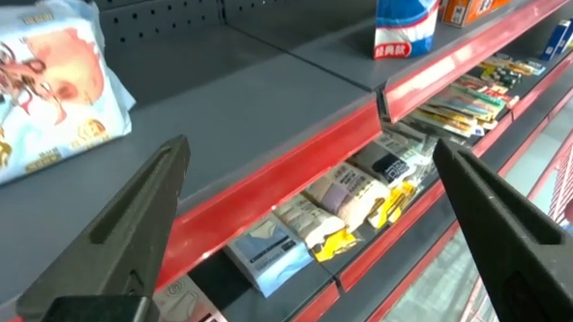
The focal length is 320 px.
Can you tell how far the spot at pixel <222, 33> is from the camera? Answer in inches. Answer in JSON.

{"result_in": 19.4}

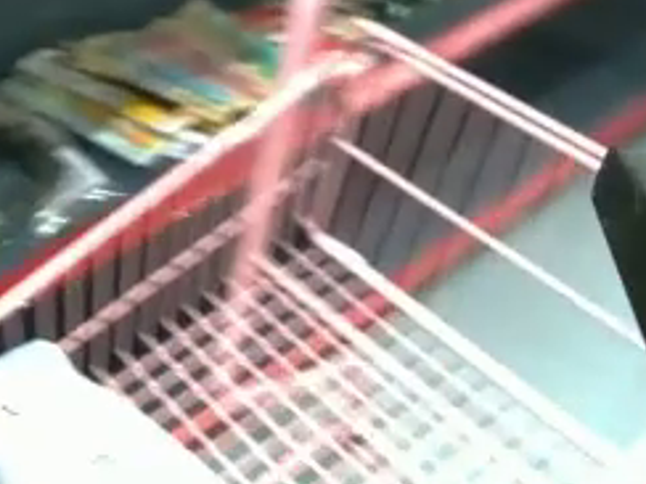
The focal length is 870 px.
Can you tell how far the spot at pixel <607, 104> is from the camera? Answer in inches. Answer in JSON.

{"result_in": 64.4}

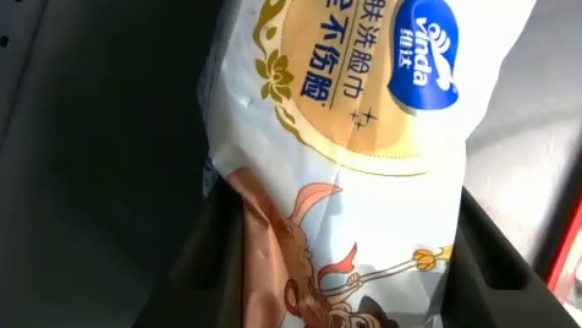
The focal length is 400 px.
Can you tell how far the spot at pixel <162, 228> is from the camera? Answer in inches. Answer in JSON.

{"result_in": 9.2}

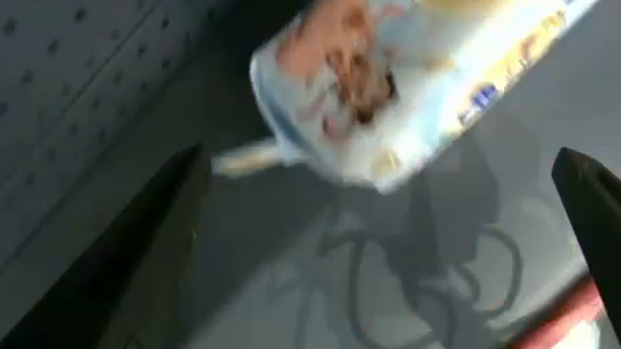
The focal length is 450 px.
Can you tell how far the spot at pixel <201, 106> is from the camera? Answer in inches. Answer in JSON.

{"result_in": 13.9}

